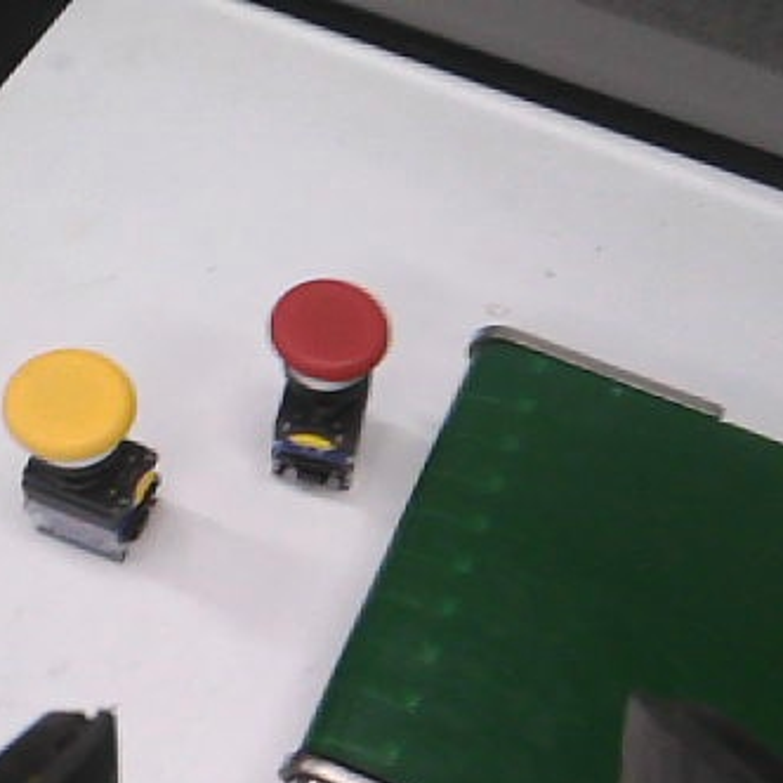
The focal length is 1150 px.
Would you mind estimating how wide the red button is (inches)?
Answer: 1.4 inches.
